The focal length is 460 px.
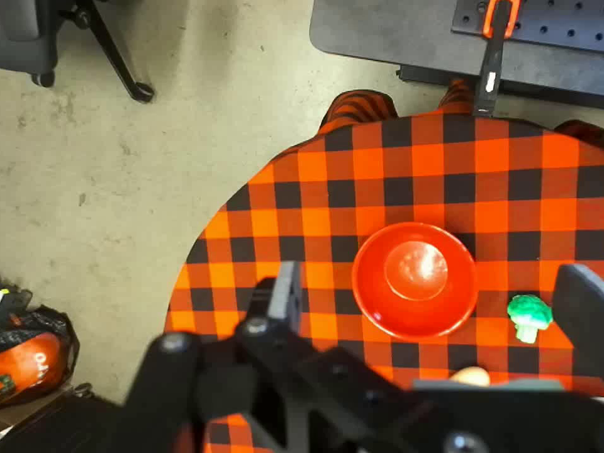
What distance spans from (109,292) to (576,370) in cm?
179.9

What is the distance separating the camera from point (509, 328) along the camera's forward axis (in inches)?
24.56

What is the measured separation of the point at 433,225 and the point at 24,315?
206.1cm

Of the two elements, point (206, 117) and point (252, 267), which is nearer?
point (252, 267)

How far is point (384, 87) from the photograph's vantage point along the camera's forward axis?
56.36 inches

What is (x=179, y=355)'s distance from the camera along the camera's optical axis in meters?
0.105

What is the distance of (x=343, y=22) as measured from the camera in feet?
1.799

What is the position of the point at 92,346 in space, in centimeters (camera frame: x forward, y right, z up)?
(206.0, -89.3, -51.8)

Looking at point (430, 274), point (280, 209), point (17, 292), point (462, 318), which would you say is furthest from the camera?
point (17, 292)

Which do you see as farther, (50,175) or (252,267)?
(50,175)

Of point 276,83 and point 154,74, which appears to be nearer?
point 276,83

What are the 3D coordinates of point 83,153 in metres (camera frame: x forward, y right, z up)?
(1.877, -0.848, 0.284)

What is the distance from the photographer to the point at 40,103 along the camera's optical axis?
6.245 feet

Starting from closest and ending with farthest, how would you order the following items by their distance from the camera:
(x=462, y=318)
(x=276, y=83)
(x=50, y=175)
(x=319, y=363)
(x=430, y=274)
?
(x=319, y=363) → (x=462, y=318) → (x=430, y=274) → (x=276, y=83) → (x=50, y=175)

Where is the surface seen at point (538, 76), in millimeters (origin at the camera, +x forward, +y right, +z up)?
(476, 253, 161)

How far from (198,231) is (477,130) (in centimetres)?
133.1

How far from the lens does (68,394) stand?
6.806ft

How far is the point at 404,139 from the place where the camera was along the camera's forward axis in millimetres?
636

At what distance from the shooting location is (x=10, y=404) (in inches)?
77.42

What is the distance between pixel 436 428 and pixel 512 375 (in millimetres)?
650

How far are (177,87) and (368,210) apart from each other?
123.7cm

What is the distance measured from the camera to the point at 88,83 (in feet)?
5.930

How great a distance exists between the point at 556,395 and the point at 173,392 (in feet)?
0.256
